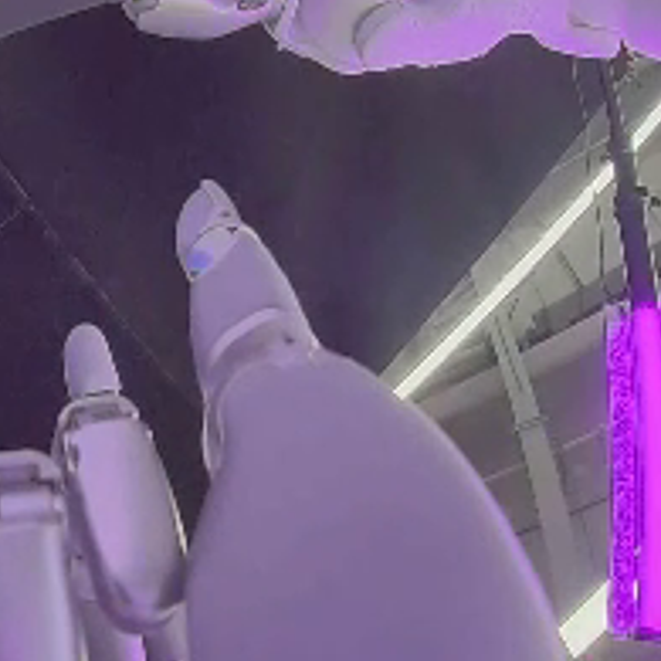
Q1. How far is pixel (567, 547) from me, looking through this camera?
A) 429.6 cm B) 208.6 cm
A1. B

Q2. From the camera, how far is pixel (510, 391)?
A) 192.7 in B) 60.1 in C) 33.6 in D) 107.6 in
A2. D

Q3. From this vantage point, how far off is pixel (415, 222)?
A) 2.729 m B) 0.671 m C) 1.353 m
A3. C

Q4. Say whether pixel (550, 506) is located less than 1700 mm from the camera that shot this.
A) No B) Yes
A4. A

